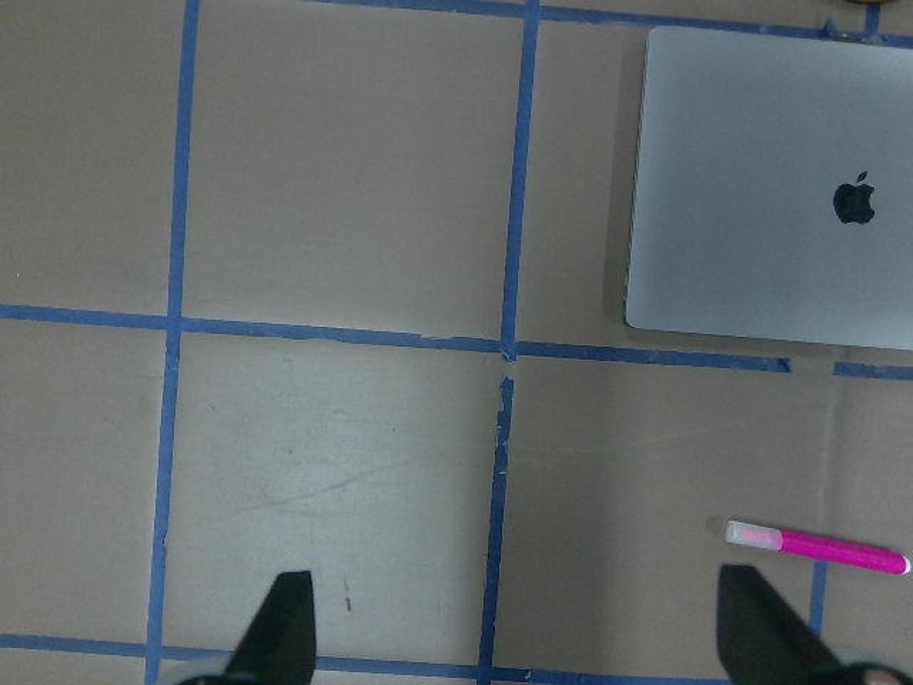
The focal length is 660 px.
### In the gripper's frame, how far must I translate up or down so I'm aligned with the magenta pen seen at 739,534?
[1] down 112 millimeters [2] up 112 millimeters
[1] down 112 millimeters

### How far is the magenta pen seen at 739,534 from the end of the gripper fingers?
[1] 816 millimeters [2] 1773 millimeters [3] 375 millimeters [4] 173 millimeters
[3] 375 millimeters

